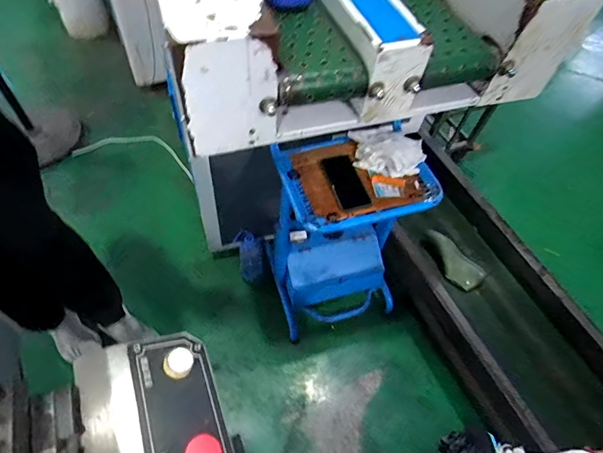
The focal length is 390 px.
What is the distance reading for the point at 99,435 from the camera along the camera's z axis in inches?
16.15

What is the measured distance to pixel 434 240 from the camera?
4.492 ft

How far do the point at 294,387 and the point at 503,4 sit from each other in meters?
1.120

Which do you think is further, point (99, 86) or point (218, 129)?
point (99, 86)

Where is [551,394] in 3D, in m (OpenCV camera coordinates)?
(0.676, 0.458, 1.108)

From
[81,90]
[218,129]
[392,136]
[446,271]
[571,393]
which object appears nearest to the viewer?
[218,129]

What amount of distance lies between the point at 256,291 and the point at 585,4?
1118 mm

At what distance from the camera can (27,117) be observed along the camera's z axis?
162.8 cm

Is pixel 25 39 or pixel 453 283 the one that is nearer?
pixel 453 283

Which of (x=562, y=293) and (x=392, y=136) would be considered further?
(x=562, y=293)

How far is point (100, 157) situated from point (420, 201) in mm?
1522

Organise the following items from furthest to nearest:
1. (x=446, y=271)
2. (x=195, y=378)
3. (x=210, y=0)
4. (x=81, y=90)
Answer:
1. (x=81, y=90)
2. (x=446, y=271)
3. (x=210, y=0)
4. (x=195, y=378)

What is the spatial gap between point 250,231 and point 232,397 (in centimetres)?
53.5

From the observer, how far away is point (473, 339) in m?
1.174

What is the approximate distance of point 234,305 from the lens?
1.338 metres

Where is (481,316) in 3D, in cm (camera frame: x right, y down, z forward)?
(56.1, 28.3, 126.3)

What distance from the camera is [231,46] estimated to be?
20.67 inches

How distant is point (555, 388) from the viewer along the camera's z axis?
3.716 ft

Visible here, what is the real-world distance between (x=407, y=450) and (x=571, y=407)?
45.3 centimetres

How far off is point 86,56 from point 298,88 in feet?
7.105

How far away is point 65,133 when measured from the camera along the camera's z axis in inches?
68.31

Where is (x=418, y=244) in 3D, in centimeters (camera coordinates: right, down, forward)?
(39.5, 6.3, 135.8)

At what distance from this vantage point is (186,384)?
474 mm
